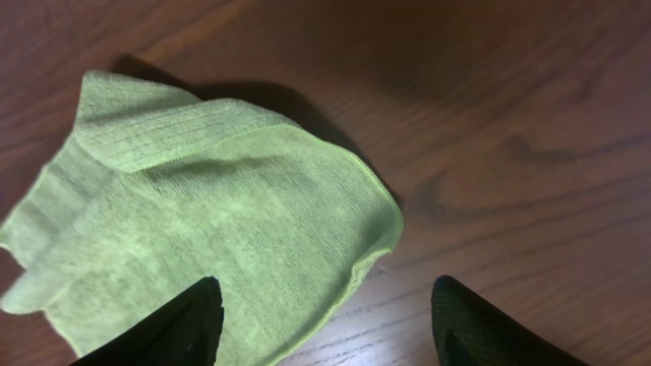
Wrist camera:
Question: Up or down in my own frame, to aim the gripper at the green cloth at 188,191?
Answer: Move down.

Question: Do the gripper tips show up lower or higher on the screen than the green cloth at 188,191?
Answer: In the image, the gripper tips appear lower than the green cloth at 188,191.

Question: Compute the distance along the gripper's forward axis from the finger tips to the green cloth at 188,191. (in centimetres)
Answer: Around 15.0cm forward.

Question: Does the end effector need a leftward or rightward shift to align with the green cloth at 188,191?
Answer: My answer: left.

